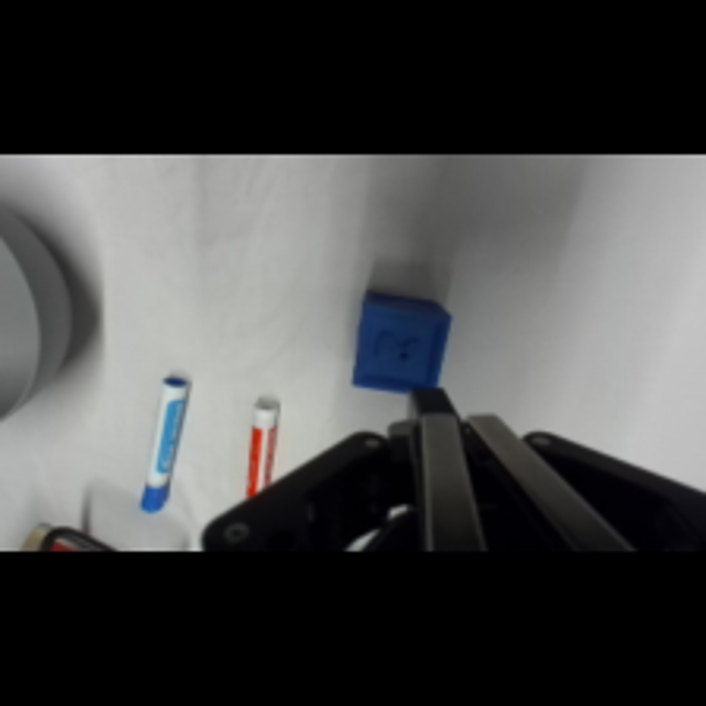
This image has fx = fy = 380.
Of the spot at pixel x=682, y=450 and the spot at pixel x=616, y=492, the spot at pixel x=616, y=492 is higher.
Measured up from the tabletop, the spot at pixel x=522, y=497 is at 200 millimetres.
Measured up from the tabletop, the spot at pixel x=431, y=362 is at 50 millimetres.
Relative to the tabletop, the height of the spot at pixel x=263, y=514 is 204 millimetres.
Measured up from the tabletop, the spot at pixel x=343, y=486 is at 187 millimetres.
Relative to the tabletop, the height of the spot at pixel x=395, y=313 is 48 millimetres.
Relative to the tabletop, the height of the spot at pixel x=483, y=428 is 172 millimetres.
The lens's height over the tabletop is 275 millimetres.
